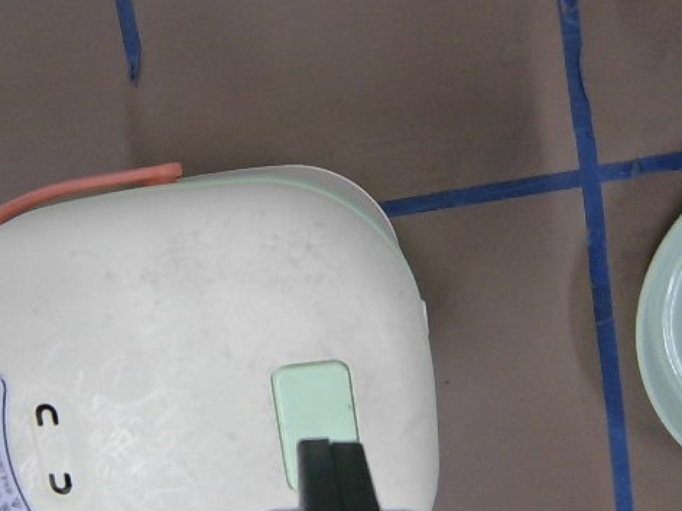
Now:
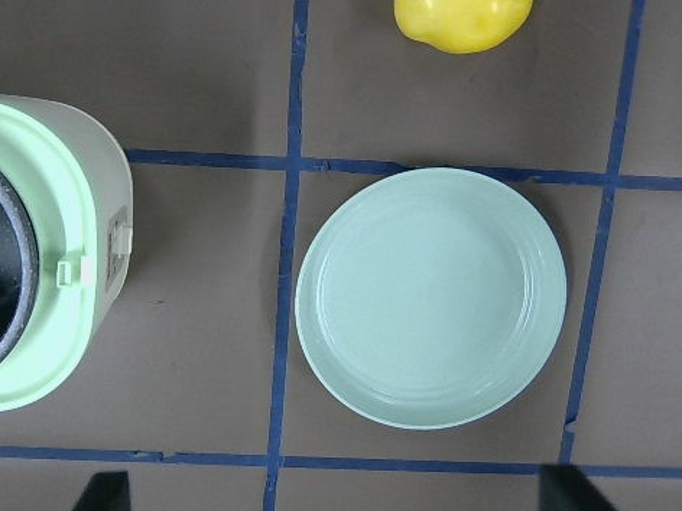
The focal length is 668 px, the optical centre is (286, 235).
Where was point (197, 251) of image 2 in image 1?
[483, 312]
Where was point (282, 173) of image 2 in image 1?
[577, 192]
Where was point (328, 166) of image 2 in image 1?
[640, 169]
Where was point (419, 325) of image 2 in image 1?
out of view
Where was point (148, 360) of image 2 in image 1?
[444, 457]
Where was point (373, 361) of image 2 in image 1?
out of view
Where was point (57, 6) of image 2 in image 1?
[263, 55]
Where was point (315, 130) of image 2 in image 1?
[612, 127]
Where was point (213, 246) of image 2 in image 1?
[502, 301]
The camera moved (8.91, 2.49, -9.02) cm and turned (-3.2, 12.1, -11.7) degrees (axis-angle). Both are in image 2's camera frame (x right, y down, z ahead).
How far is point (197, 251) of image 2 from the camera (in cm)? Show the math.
Same point in image 1: (483, 312)
Lens distortion: small
Without the rotation = (483, 312) rotated by (3.2, -12.1, 11.7) degrees = (322, 295)
Disparity in x = 322 - 197 = 125 px
Pixels from centre = 322 - 286 = 36 px
Depth = (focal length * move right - pixels from centre * move ahead) / disparity = (668 * 8.91 - 36 * (-9.02)) / 125 = (5951.88 - (-324.72)) / 125 = 6276.6 / 125 = 50.2 cm
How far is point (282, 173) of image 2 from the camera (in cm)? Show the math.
Same point in image 1: (577, 192)
Lens distortion: small
Without the rotation = (577, 192) rotated by (3.2, -12.1, 11.7) degrees = (429, 201)
Disparity in x = 429 - 282 = 147 px
Pixels from centre = 429 - 286 = 143 px
Depth = (focal length * move right - pixels from centre * move ahead) / disparity = (668 * 8.91 - 143 * (-9.02)) / 147 = (5951.88 - (-1289.86)) / 147 = 7241.74 / 147 = 49.3 cm
